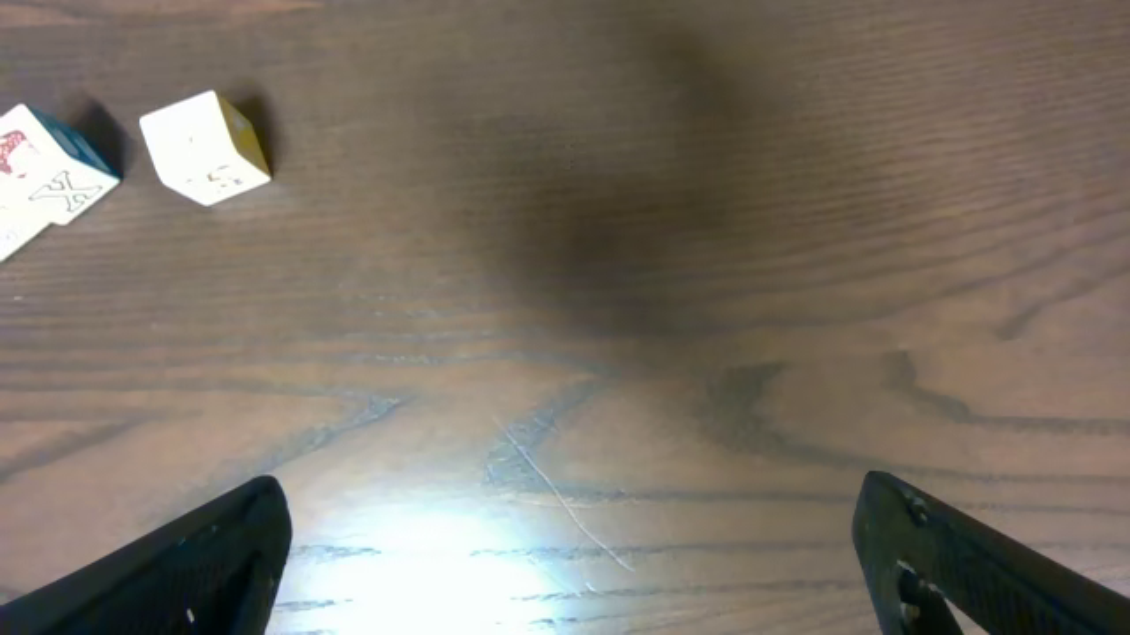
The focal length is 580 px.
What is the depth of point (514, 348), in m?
0.244
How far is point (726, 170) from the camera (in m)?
0.256
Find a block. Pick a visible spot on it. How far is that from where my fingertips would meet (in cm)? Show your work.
Where the fingertips would meet: at (558, 525), depth ~ 9.5 cm
Block: at (202, 141), depth ~ 21.9 cm
Ahead = object depth - fingertip depth = 21.9 - 9.5 = 12.4 cm
Right of the fingertips ~ -13.7 cm
Down from the fingertips ~ -10.2 cm
Straight-line distance = sqrt(ahead**2 + right**2 + down**2) = sqrt(12.4**2 + (-13.7)**2 + (-10.2)**2) = 21.1 cm
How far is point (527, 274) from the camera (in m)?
0.248
